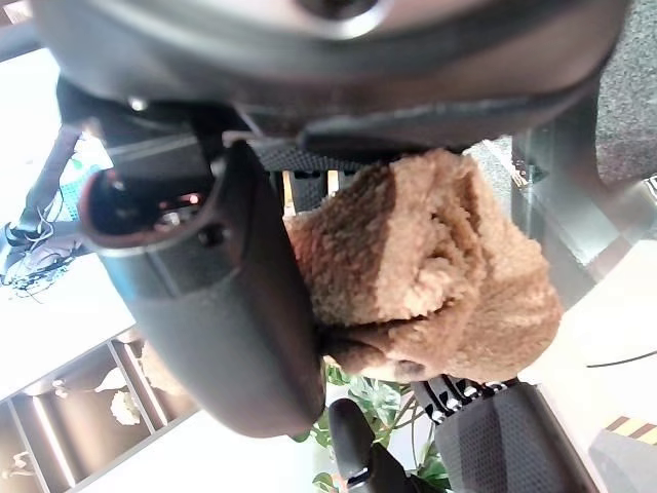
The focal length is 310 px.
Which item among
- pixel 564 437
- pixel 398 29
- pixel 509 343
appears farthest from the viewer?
pixel 564 437

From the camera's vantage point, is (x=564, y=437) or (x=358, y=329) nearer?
(x=358, y=329)

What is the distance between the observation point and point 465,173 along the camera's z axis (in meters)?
0.07

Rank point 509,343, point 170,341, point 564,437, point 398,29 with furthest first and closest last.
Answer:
point 564,437 → point 509,343 → point 170,341 → point 398,29

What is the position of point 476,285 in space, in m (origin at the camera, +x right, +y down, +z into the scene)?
(0.038, 0.007, 0.079)

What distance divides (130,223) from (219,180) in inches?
0.72

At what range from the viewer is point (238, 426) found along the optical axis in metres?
0.09

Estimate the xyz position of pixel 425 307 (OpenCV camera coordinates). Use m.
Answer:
(0.025, 0.013, 0.077)

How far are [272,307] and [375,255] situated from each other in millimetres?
28

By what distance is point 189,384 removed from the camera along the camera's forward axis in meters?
0.07

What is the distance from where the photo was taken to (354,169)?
3.17 inches

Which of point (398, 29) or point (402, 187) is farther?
point (402, 187)

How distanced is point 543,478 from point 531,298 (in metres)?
0.14

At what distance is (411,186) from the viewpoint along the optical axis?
0.07 m

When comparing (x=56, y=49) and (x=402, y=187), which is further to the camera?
(x=402, y=187)

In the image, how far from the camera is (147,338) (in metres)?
0.06

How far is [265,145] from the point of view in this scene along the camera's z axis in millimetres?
76

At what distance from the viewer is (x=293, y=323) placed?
7.3cm

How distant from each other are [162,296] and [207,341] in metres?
0.01

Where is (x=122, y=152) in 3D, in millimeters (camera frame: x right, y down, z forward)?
(-35, -18, 53)

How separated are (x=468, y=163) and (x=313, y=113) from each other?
0.04 meters

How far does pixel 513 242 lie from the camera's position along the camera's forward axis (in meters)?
0.09
